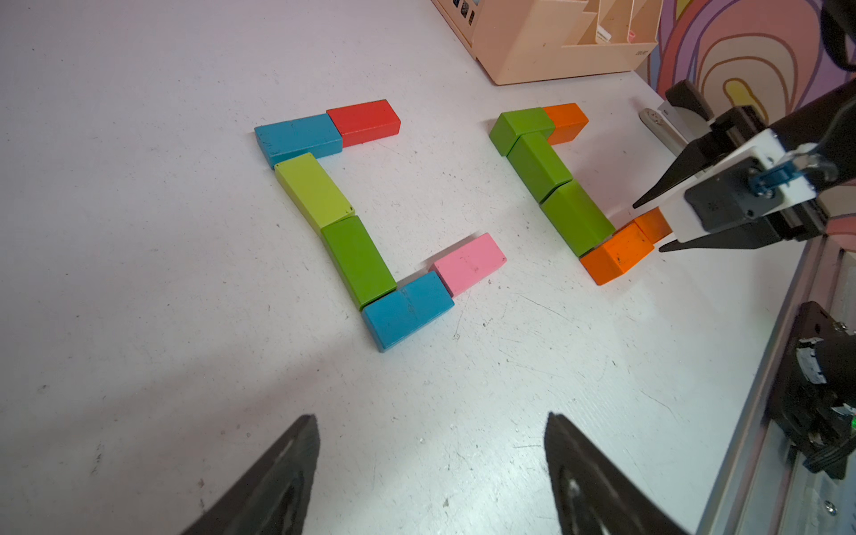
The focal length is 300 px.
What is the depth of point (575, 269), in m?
0.29
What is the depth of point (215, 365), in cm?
17.2
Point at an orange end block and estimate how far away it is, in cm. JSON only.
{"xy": [652, 224], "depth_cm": 29.2}
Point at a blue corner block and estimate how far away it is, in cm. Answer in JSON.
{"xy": [414, 305], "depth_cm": 20.7}
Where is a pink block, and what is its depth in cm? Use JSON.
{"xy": [465, 266], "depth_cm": 23.2}
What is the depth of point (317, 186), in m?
0.22
